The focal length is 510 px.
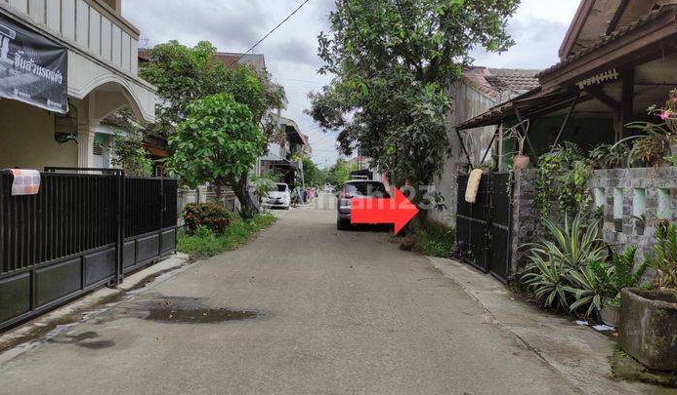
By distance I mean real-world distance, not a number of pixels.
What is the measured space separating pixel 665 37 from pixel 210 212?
1097 cm

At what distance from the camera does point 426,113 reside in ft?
39.9

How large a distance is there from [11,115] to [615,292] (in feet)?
35.7

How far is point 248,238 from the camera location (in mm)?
14769

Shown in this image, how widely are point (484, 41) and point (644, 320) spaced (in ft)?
36.7

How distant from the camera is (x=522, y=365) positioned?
4.62 metres

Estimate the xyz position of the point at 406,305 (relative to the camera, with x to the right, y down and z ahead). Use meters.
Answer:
(0.92, 1.46, 6.88)

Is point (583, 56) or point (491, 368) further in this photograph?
point (583, 56)

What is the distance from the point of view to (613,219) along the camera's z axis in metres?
6.40

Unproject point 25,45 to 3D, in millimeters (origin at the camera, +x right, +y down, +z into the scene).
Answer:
(-3942, -1922, 6486)

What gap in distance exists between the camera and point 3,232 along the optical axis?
5.05 metres

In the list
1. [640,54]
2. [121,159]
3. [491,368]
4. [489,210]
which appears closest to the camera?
[491,368]

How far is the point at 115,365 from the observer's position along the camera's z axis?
4405mm

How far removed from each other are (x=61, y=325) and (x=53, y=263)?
0.77 m

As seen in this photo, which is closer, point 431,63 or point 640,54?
point 640,54

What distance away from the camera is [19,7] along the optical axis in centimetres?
693

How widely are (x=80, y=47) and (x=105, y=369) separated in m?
5.70

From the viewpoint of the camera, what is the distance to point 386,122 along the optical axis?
16035mm

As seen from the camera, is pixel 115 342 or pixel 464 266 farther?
pixel 464 266

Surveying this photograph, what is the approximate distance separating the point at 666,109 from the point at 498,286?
12.4 ft

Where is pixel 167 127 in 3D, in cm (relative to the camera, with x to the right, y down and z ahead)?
(-617, -254, 1854)

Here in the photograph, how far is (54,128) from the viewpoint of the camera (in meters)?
10.9

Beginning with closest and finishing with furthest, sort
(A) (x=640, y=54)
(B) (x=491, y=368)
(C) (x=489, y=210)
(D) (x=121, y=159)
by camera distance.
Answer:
1. (B) (x=491, y=368)
2. (A) (x=640, y=54)
3. (C) (x=489, y=210)
4. (D) (x=121, y=159)
